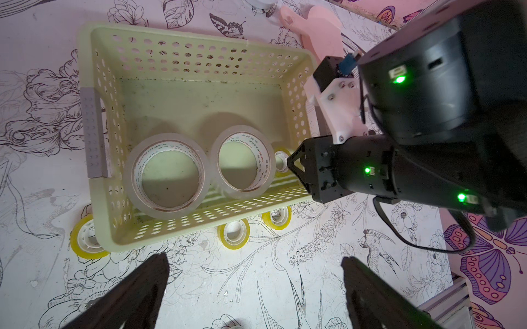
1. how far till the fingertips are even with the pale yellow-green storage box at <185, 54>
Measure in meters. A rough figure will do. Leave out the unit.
0.22
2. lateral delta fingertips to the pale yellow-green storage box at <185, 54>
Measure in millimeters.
93 to the left
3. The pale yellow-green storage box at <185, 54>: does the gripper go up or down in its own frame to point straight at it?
up
